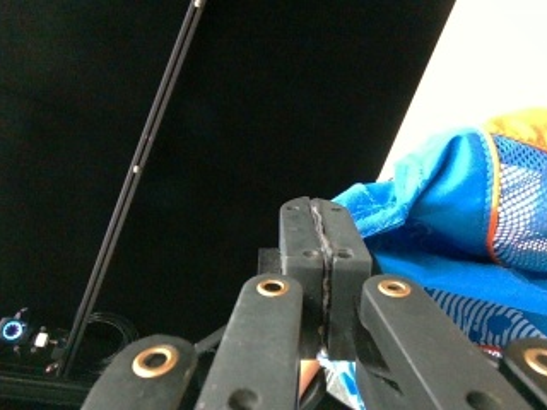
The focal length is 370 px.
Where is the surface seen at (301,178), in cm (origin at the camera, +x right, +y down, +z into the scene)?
(9.6, -9.1, 126.6)

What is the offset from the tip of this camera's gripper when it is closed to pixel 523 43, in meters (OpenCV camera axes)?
(0.310, -0.215, 0.355)

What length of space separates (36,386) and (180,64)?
105.2cm

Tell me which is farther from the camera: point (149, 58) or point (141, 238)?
point (141, 238)

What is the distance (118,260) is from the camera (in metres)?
1.194

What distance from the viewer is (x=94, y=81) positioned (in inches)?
40.63

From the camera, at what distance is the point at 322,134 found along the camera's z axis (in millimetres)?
1236

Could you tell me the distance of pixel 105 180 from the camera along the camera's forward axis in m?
1.110

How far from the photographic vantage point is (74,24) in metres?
0.984

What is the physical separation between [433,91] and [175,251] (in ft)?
3.053

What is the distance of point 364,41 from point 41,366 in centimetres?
146.7

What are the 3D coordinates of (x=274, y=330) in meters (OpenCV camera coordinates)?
(0.000, 0.021, 0.061)

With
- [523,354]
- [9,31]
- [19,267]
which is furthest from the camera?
[19,267]

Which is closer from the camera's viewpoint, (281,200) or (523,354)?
(523,354)

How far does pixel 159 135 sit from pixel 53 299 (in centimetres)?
62.5

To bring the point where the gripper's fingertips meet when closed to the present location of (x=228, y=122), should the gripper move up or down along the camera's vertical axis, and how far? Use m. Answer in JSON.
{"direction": "up", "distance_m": 0.266}

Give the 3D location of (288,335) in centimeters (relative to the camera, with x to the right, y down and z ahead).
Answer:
(0.2, 2.1, 6.0)

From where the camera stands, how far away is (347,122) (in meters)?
1.245

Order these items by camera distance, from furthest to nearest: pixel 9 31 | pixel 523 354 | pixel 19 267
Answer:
pixel 19 267, pixel 9 31, pixel 523 354

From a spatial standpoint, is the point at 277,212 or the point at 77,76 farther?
the point at 277,212

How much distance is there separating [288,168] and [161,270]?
546 millimetres

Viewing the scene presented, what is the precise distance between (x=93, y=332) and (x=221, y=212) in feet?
1.956

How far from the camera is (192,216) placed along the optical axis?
1214mm

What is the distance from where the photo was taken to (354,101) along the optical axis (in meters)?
1.228

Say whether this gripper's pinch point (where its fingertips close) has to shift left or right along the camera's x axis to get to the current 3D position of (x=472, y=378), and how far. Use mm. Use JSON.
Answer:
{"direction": "right", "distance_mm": 17}

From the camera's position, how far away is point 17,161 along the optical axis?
3.418ft

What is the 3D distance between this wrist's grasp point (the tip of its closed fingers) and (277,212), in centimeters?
117.4
